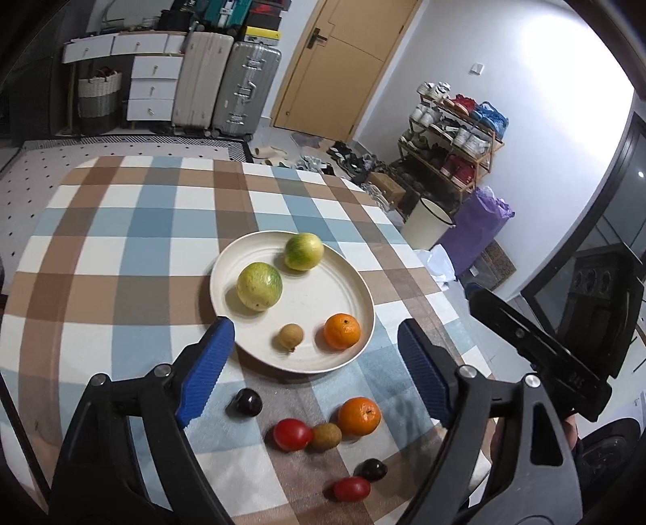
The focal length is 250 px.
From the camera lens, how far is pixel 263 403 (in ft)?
0.65

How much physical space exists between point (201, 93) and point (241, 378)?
1.78 m

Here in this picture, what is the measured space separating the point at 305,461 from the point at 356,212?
469 millimetres

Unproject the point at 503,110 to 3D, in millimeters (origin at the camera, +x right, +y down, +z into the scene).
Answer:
(1317, -1001, 1147)

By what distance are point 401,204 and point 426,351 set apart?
1740 millimetres

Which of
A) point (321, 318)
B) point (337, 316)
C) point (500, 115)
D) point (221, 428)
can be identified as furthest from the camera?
point (500, 115)

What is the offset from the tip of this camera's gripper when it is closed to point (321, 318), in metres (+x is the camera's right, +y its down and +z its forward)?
(0.008, 0.044, 0.163)

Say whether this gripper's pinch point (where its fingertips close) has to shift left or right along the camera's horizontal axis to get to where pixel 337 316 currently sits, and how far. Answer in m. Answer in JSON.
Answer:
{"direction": "right", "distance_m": 0.024}

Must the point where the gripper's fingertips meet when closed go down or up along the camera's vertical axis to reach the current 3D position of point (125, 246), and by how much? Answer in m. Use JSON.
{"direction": "up", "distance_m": 0.044}

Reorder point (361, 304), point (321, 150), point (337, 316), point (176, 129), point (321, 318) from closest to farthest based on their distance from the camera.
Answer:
point (337, 316)
point (321, 318)
point (361, 304)
point (176, 129)
point (321, 150)

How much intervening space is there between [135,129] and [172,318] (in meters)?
1.87

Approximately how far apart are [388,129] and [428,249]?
1456 mm

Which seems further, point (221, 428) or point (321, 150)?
point (321, 150)

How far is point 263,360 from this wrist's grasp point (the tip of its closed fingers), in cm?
10.4

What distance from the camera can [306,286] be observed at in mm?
319

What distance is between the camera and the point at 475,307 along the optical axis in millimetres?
133

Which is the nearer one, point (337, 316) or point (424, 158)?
point (337, 316)

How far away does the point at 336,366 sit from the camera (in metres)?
0.23

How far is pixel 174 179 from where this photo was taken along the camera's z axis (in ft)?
1.24

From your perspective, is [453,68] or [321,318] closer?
[321,318]

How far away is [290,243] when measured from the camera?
1.037ft

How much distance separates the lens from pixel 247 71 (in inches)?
50.66

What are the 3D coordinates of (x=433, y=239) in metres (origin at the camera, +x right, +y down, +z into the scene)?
(0.681, -0.084, 1.336)

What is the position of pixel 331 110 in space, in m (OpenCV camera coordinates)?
(0.159, -1.482, 2.272)

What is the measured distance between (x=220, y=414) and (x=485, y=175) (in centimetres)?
184.7

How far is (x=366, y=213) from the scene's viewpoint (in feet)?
1.79

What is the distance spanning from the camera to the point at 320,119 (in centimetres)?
232.5
